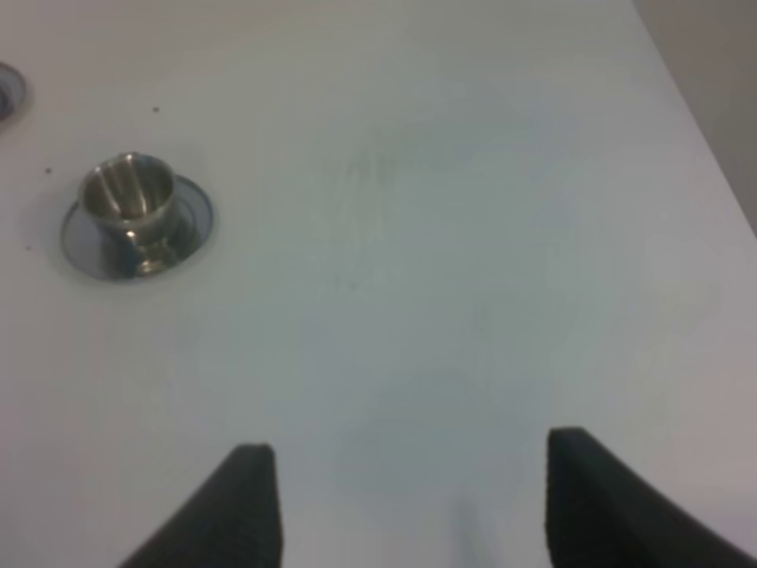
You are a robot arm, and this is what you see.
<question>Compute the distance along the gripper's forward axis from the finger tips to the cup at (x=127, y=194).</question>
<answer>Approximately 33.4 centimeters</answer>
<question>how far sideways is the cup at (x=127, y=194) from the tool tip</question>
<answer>15.8 centimeters to the left</answer>
